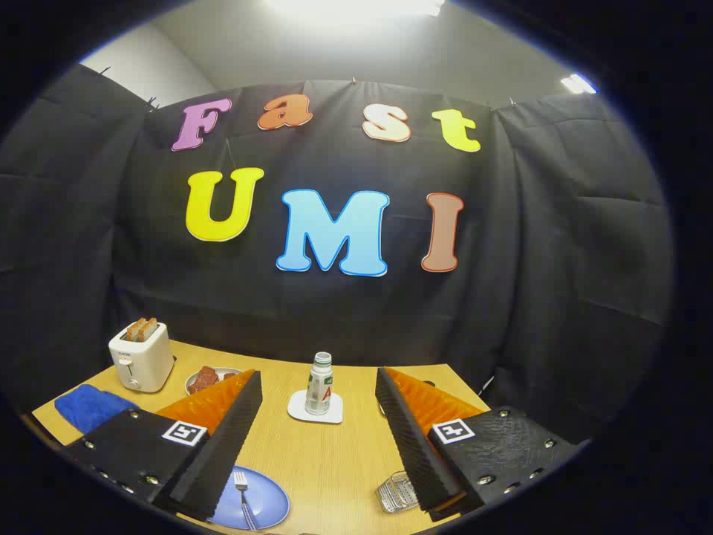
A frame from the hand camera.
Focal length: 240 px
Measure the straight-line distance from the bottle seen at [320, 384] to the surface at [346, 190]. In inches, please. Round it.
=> Approx. 25in.
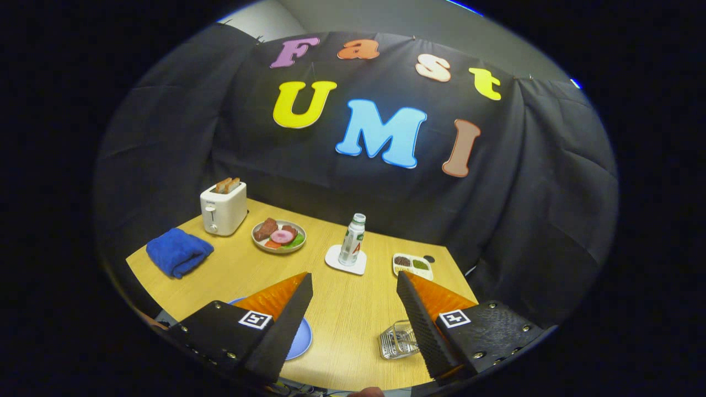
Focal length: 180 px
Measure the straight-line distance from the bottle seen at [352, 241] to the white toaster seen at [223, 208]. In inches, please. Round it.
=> Approx. 18in.
